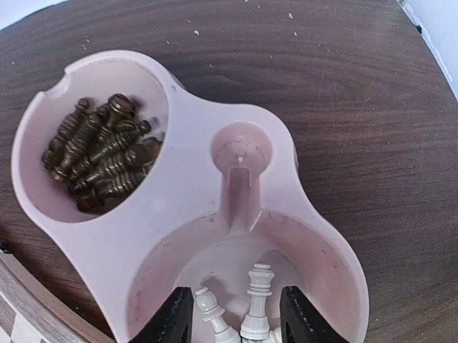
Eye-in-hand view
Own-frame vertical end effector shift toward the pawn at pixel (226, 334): Down
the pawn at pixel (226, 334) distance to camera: 12.4 cm
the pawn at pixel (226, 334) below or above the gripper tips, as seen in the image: Below
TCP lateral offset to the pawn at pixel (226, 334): 0.5 cm left
